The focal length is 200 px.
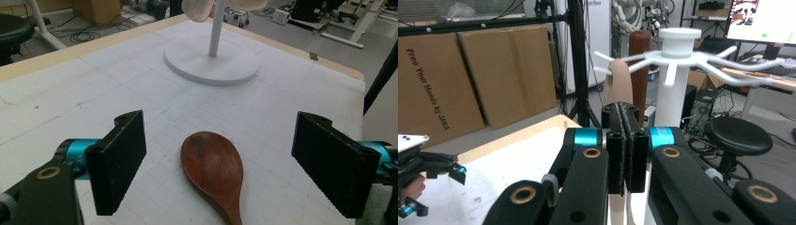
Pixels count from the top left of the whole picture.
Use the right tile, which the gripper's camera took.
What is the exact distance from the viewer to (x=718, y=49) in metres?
2.587

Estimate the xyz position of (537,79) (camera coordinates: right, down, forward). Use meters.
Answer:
(-0.627, -0.335, 2.136)

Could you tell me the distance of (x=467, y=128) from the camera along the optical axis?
1.926 metres

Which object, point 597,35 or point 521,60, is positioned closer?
point 521,60

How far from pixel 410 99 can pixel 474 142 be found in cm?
57.1

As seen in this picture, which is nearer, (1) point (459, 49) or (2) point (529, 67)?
(1) point (459, 49)

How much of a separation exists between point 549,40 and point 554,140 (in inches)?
69.62

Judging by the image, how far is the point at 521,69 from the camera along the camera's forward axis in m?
1.980

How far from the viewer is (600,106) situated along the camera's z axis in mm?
2420

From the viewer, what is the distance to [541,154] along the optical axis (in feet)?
2.242

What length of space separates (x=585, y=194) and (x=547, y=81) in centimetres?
226.3

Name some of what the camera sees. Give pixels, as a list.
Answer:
- beige handle (619, 79)

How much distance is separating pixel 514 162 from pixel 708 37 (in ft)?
9.997

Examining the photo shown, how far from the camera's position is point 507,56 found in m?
1.858

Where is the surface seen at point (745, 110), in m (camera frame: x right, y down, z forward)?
(1.239, -0.016, 1.690)

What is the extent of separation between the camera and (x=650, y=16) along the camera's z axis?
9.656ft

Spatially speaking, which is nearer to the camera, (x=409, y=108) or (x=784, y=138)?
(x=409, y=108)

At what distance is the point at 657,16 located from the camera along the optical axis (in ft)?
9.747
